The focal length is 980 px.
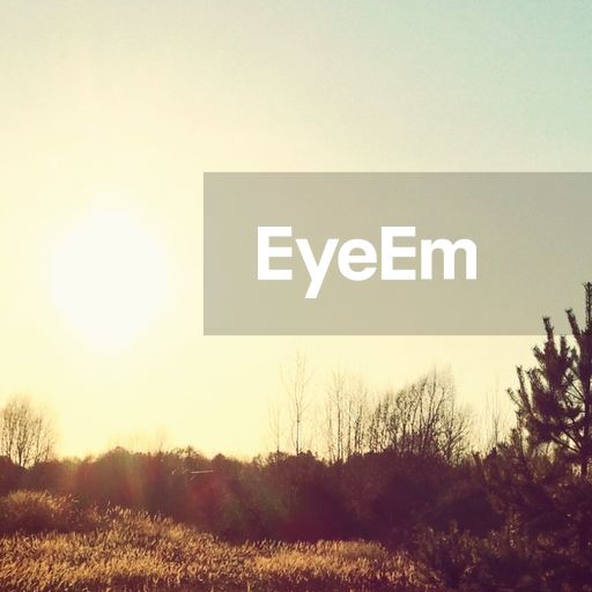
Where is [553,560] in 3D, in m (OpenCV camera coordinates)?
(2.77, 2.84, 10.29)

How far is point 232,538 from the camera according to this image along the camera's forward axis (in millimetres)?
40989

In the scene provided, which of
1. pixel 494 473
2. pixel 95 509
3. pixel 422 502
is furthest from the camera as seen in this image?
pixel 95 509

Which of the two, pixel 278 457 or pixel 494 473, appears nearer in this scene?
pixel 494 473

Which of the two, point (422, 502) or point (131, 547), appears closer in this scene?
point (131, 547)

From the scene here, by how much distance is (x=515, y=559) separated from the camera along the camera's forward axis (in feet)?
37.0

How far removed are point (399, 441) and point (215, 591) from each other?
127 feet

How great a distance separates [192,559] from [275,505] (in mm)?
15986

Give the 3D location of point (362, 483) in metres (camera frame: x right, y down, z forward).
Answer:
(2.91, 7.91, 41.20)

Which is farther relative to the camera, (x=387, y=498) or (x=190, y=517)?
(x=190, y=517)

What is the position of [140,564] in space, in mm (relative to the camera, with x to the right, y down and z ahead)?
(-3636, 6517, 24631)

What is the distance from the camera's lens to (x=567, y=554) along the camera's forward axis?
10190 mm

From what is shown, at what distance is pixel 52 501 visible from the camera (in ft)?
150

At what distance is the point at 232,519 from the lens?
43623mm

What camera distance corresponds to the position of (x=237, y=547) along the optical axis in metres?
32.8

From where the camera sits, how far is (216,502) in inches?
1897

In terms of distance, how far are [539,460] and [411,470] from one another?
99.6ft

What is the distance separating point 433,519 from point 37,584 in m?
16.6

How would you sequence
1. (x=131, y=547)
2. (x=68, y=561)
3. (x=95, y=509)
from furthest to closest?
(x=95, y=509) > (x=131, y=547) > (x=68, y=561)

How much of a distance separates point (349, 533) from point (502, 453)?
97.3 ft

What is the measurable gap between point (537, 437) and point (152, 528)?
3069 cm

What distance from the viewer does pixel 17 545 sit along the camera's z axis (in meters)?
31.3

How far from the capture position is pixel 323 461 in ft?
153
